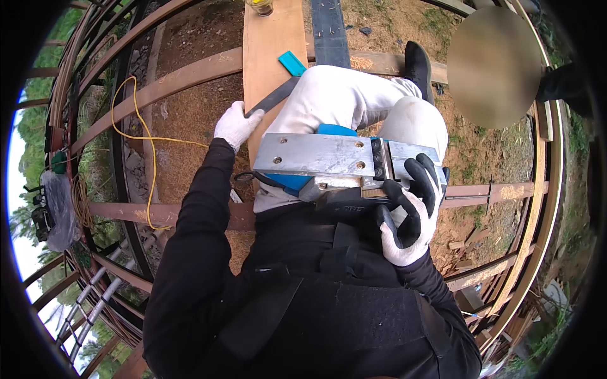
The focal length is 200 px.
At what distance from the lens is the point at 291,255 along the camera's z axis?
10.15 inches

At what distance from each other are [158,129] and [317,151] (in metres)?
2.14

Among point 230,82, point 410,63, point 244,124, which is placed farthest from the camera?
point 230,82

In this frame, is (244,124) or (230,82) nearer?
(244,124)

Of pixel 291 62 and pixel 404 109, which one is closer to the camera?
pixel 404 109

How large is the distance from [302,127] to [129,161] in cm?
255.1

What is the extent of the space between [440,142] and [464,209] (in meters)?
1.75

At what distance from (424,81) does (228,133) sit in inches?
24.49

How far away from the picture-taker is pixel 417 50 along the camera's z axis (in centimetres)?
43.1

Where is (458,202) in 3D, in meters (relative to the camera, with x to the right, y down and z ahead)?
(0.622, 0.065, 0.613)

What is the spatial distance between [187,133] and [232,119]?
4.874 feet

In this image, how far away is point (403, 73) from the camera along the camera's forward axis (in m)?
0.54

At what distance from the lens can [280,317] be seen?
141mm

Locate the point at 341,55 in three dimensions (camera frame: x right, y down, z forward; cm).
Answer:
(10.1, -37.6, 45.9)

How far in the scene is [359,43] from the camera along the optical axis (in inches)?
49.50

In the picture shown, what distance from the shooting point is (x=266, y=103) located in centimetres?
49.0

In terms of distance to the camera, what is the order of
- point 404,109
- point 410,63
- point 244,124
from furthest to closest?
point 410,63
point 244,124
point 404,109

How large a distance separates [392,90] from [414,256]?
1.339 ft

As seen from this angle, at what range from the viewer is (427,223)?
0.679 feet

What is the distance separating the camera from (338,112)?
1.098 feet

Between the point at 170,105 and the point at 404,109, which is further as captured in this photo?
the point at 170,105

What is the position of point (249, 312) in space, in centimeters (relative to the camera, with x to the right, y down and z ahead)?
(-5.3, 11.9, 15.0)

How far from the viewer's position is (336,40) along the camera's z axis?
451 mm
